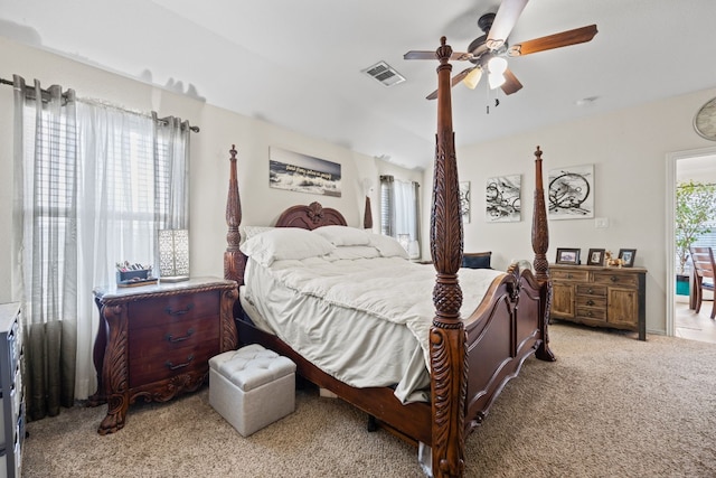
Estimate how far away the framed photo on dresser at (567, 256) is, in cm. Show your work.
Endpoints: (555, 256), (580, 256)
Actual span ≈ 32.0 cm
Span in the image = 580 − 555 = 25 px
Focal length ≈ 310 px
Depth = focal length × actual span ÷ span in the image = 310 × 32.0 ÷ 25 = 396.8 cm
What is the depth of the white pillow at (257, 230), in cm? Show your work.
Endpoints: (240, 241), (272, 226)
Actual span ≈ 33.4 cm
Span in the image = √((272 − 240)² + (241 − 226)²) = 35 px
Depth = focal length × actual span ÷ span in the image = 310 × 33.4 ÷ 35 = 295.8 cm
